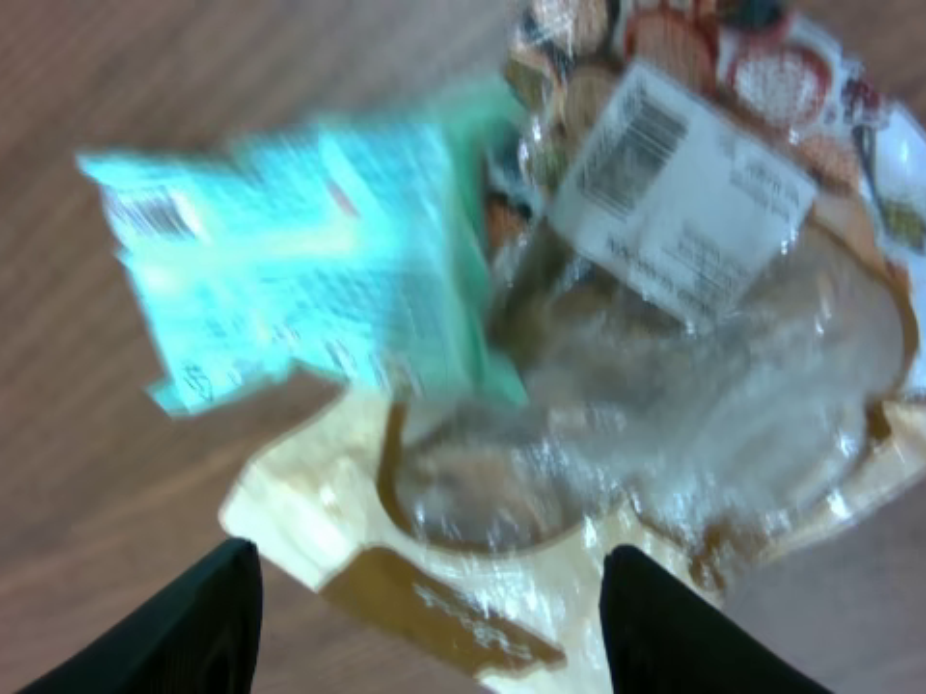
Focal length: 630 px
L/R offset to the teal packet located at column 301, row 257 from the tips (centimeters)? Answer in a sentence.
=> Measured left/right from the fingertips, the teal packet located at column 301, row 257 sits 3.5 cm to the left.
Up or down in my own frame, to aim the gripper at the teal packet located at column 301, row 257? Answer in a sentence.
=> To aim directly at the teal packet located at column 301, row 257, the end effector must shift, in its own frame, up.
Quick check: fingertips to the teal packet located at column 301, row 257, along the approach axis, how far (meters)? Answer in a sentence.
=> Measured along the approach axis, the fingertips are short of the teal packet located at column 301, row 257 by 0.084 m.
